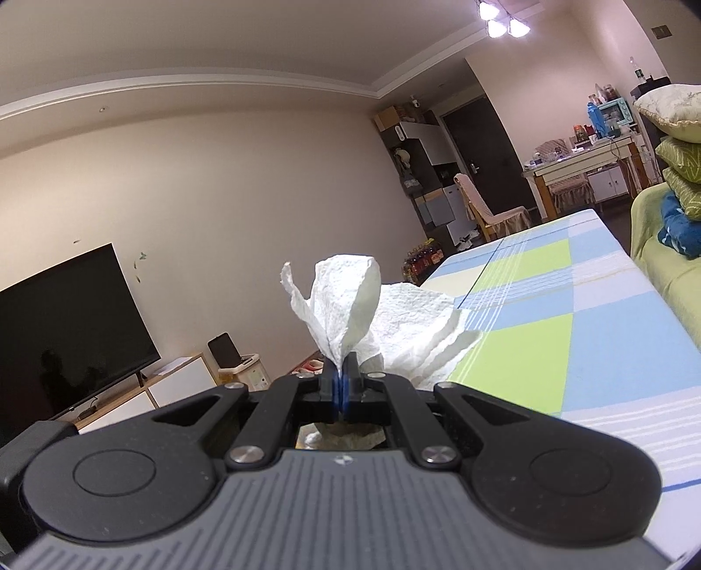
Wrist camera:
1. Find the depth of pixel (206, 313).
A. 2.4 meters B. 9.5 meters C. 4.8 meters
A
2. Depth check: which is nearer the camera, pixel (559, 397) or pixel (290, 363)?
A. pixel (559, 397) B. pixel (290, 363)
A
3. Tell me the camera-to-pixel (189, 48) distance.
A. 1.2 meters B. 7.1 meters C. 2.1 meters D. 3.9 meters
C
